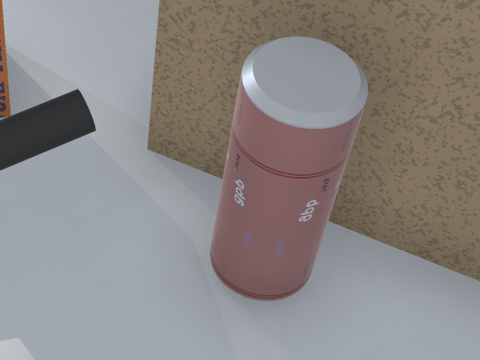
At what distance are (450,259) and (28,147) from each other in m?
0.22

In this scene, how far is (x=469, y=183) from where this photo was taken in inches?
18.30

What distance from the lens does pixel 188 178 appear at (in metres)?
0.53

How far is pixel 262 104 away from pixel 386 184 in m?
0.12

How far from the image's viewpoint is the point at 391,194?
491 mm

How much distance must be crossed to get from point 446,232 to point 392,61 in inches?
4.22

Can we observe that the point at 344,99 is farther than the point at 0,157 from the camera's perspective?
No

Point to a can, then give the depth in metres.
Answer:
(284, 164), 0.403 metres

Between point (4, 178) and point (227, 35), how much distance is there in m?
0.15

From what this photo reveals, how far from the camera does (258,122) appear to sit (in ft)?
1.29

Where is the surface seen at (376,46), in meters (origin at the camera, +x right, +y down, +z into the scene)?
(0.060, -0.059, 0.429)

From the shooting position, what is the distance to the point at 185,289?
483mm

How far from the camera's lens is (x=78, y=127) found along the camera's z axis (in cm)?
45.5

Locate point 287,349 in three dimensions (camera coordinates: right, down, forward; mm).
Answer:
(23, 82, 469)

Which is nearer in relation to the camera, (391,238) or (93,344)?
(93,344)

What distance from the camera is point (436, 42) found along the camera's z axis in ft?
1.36

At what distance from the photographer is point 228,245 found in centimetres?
46.1

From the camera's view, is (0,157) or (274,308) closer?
(0,157)
